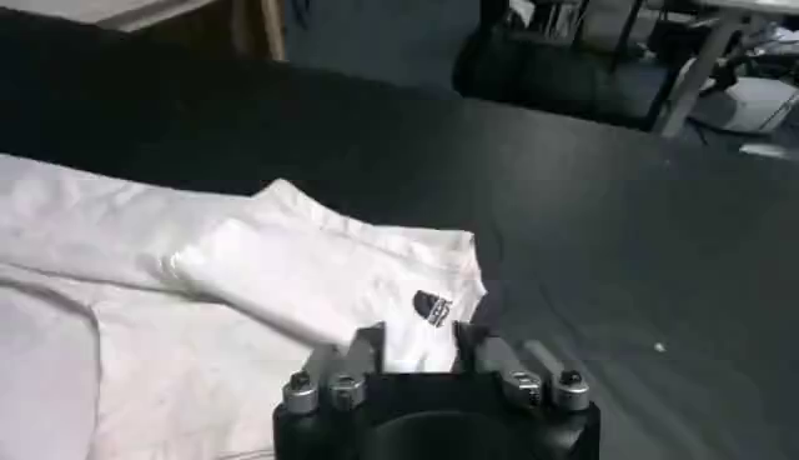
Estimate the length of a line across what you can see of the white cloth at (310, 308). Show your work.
True size ≈ 31.1 cm
Endpoints: (14, 308), (473, 308)
Size in the image = 473 - 14 = 459 px
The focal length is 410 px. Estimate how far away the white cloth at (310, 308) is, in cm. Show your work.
Distance from the camera = focal length · true size / size in the image = 410 · 31.1 / 459 = 27.8 cm
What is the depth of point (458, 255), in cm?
32.0
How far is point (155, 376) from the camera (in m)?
0.24
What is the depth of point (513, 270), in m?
0.33
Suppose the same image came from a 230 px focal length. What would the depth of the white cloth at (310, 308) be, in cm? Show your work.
Distance from the camera = focal length · true size / size in the image = 230 · 31.1 / 459 = 15.6 cm
